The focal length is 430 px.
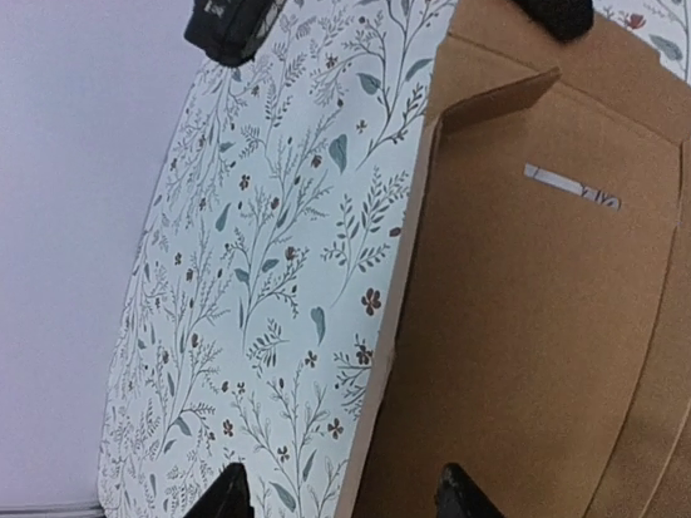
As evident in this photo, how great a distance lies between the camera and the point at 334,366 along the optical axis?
29.3 cm

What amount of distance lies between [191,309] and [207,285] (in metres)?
0.039

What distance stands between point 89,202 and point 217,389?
0.328 m

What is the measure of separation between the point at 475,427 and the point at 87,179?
22.01 inches

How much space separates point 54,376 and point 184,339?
0.294m

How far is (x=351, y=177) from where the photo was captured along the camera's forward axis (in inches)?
12.29

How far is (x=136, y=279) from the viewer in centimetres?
56.2

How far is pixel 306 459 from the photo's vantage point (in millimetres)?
296

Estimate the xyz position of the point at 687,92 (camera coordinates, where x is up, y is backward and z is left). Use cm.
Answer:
(6.9, -12.7, -14.0)

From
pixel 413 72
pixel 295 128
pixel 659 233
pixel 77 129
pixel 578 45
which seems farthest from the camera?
pixel 77 129

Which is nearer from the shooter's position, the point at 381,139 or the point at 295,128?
the point at 381,139

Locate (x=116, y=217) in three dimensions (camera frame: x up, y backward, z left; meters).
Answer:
(0.059, -0.543, 0.323)

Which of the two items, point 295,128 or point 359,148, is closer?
point 359,148

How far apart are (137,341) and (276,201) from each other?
32.3 cm

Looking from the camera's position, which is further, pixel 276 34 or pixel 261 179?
pixel 276 34

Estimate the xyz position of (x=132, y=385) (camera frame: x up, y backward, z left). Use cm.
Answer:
(-17.6, -52.8, 29.7)

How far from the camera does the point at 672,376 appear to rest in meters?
0.132

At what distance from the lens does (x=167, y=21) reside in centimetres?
49.8

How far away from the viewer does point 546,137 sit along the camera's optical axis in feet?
0.434

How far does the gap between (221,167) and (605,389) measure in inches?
16.28

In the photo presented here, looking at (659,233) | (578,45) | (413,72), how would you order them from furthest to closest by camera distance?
(413,72) → (659,233) → (578,45)

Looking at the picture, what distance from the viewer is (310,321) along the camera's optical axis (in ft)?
1.036

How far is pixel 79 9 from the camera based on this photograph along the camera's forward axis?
41.0 centimetres
